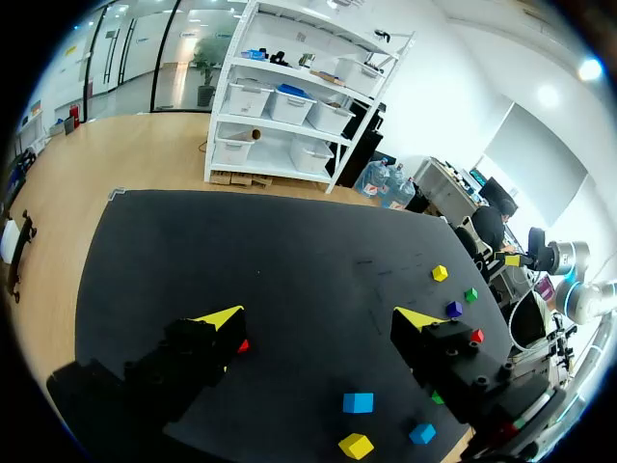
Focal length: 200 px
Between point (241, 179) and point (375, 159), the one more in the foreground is point (241, 179).
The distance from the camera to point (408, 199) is 1.97 meters.
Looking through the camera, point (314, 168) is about 1.70 meters away.
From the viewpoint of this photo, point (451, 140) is 2.37 meters away.
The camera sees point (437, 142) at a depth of 2.39 meters.
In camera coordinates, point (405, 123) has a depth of 2.12 meters.
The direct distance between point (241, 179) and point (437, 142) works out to 2.70 meters.
